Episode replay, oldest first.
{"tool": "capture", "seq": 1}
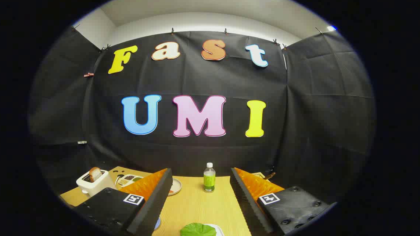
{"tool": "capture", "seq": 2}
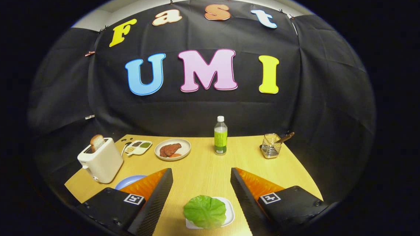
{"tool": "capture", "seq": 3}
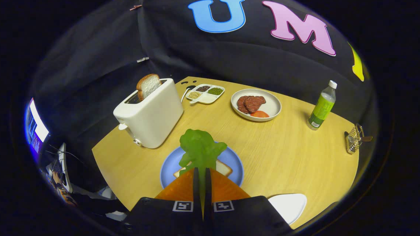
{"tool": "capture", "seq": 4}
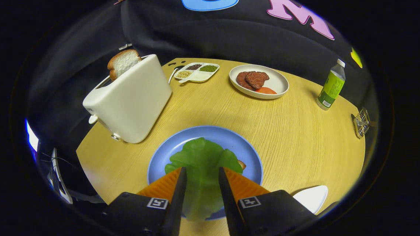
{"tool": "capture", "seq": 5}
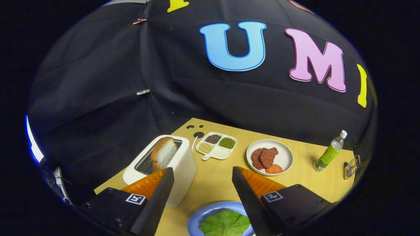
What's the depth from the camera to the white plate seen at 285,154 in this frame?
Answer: 41.4 centimeters
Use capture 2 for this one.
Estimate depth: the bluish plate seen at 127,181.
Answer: 31.7 centimeters
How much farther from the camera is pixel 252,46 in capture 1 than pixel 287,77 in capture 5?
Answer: 42.4 centimeters
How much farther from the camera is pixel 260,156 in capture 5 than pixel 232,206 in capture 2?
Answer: 14.6 centimeters
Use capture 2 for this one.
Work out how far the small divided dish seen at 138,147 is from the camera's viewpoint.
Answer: 60.3 centimeters
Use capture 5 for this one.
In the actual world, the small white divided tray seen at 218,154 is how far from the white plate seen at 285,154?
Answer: 28.9 centimeters
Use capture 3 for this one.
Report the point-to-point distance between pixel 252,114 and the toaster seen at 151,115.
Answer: 33.1 centimeters
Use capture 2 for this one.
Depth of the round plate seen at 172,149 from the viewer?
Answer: 58.6 centimeters
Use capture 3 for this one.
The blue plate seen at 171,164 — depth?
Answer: 28.4 centimeters
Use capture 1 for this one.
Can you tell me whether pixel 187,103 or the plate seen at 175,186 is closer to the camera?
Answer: the plate seen at 175,186
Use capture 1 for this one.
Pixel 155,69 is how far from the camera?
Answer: 77.4 centimeters
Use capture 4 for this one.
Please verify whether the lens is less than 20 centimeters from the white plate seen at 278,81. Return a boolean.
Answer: false
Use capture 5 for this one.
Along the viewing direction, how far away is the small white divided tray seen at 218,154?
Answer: 46.2 centimeters
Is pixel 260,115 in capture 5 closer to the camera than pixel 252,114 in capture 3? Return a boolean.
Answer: false
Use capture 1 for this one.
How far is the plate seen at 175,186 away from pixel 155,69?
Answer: 92.9 centimeters
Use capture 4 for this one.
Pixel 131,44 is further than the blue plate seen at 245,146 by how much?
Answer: 36.8 centimeters
